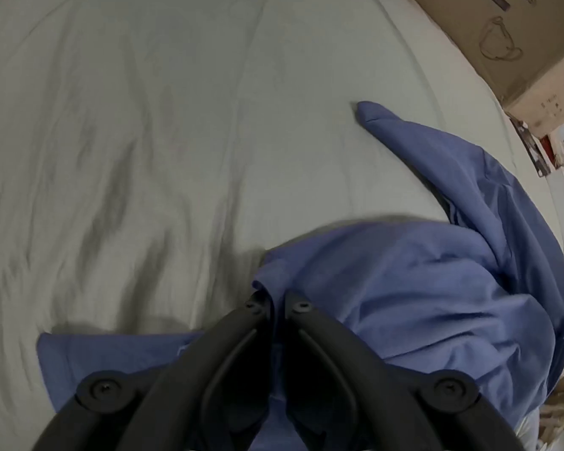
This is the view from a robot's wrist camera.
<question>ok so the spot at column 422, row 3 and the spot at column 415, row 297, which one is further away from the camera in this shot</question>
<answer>The spot at column 422, row 3.</answer>
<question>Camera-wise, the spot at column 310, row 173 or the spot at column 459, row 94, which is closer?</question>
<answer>The spot at column 310, row 173.</answer>
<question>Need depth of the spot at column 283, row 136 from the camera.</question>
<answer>14.7 centimetres.</answer>
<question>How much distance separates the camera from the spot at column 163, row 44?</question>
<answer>14.0 centimetres.</answer>
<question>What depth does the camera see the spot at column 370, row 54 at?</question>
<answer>21.8 centimetres.</answer>
